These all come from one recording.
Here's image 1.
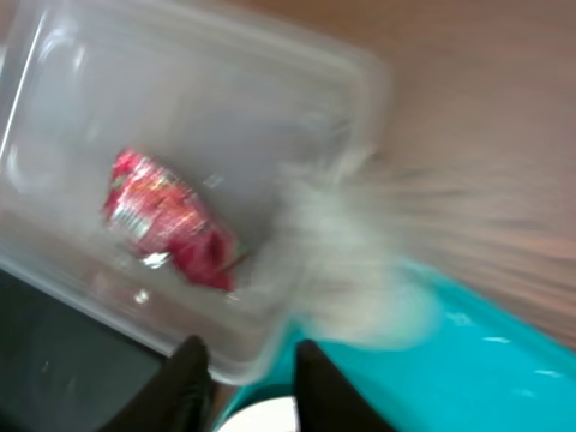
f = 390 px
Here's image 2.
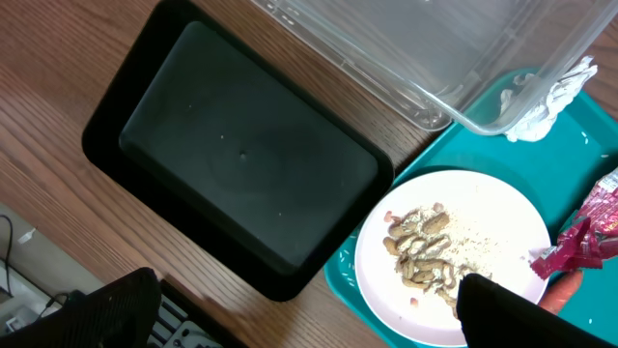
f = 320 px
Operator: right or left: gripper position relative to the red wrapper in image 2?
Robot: Left
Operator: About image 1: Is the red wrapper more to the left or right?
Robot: Left
